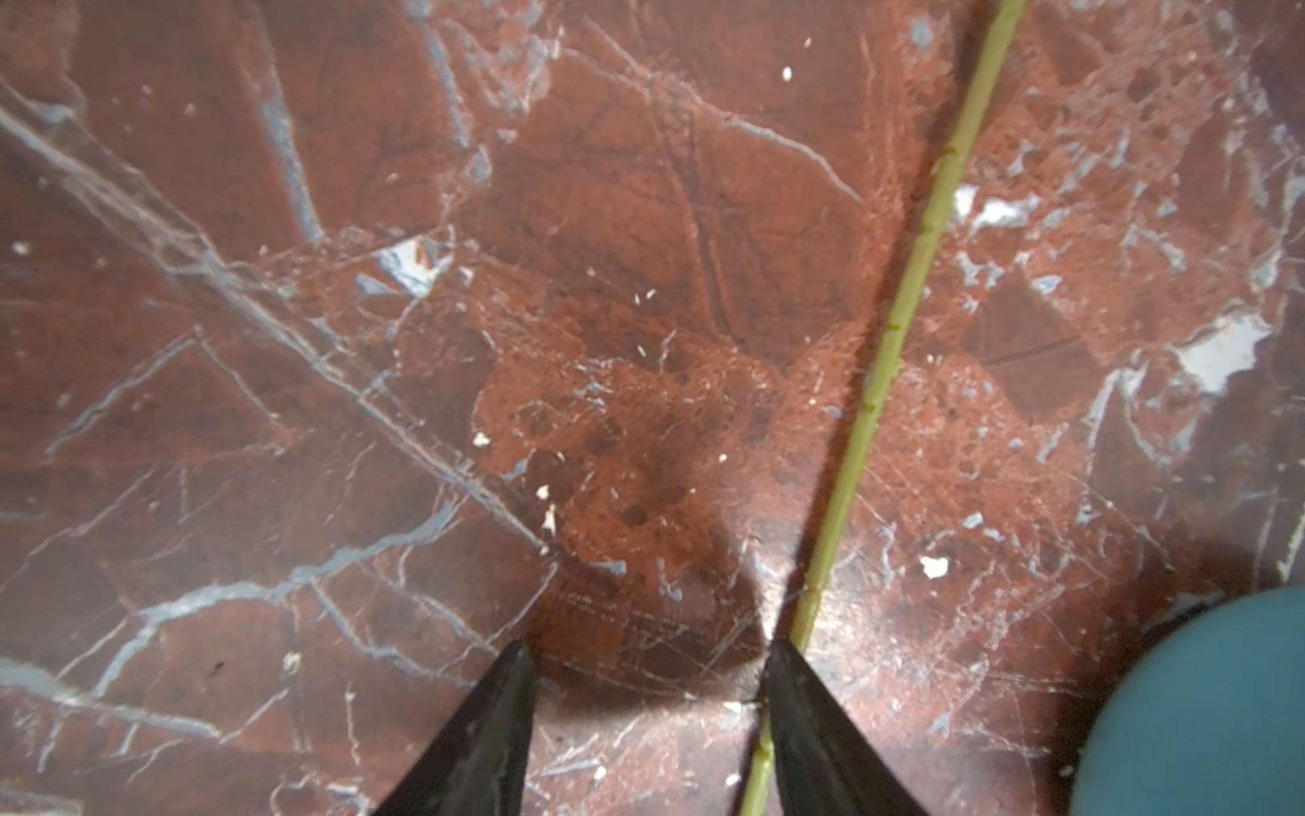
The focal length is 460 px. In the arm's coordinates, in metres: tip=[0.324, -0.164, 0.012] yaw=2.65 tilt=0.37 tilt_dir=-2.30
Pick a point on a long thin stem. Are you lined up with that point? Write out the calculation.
Long thin stem: pixel (949, 168)
Where the gripper would land: (644, 654)
Offset right in the image: about 0.061 m
Offset up in the image: about 0.096 m
Image right, in the arm's axes = (cos(yaw), sin(yaw)) = (cos(2.65), sin(2.65)) = (-0.882, 0.472)
Image up, in the arm's axes = (-sin(yaw), cos(yaw)) = (-0.472, -0.882)
Move = offset right * image right + offset up * image up = 0.061 * (-0.882, 0.472) + 0.096 * (-0.472, -0.882) = (-0.099, -0.056) m
Goal = tip + move = (0.324, -0.164) + (-0.099, -0.056) = (0.225, -0.220) m
Length of the move = sqrt((-0.099)^2 + (-0.056)^2) = 0.114 m
Lined up (within 0.02 m)? 0.114 >= 0.02, so no
